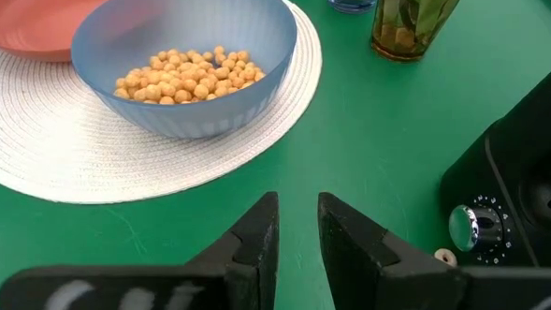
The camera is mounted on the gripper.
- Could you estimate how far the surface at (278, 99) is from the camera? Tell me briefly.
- Maybe 28.6 centimeters.
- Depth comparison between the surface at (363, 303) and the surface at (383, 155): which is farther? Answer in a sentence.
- I'd go with the surface at (383, 155).
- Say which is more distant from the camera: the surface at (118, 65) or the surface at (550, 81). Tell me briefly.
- Looks like the surface at (118, 65).
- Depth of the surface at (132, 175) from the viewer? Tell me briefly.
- About 23.6 centimeters from the camera.
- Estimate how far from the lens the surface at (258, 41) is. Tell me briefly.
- 28.8 centimeters, roughly.
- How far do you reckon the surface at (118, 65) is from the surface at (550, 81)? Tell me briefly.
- 30.0 centimeters or so.
